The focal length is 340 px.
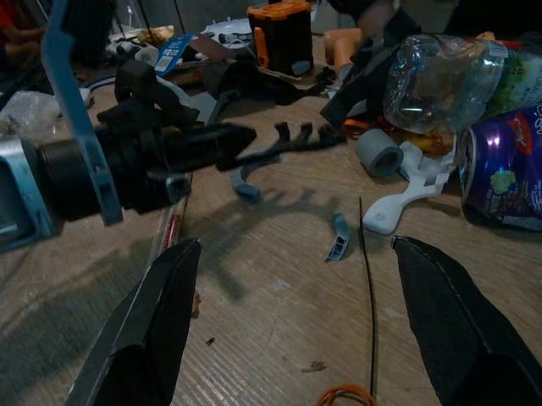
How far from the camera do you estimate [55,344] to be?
213 mm

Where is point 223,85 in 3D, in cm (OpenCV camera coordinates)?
(-5.9, -13.9, 42.4)

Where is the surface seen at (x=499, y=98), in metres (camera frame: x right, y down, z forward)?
(0.155, -0.067, 0.231)

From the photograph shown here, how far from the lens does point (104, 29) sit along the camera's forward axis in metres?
0.187

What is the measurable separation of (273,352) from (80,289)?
0.154 metres

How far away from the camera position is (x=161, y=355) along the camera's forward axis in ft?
0.239

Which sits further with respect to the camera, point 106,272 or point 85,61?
point 106,272

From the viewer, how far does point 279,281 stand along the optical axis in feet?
0.757

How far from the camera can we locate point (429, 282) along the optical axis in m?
0.086

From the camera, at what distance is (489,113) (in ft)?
0.780

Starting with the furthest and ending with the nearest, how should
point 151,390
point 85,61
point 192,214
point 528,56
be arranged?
point 192,214 → point 528,56 → point 85,61 → point 151,390

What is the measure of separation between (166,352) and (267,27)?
0.449 metres

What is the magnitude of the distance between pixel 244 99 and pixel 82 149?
0.996ft

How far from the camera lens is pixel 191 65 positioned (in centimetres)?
51.2

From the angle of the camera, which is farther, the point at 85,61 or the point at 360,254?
the point at 360,254

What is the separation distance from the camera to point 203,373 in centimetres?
18.7

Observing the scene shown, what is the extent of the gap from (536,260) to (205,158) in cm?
21.6
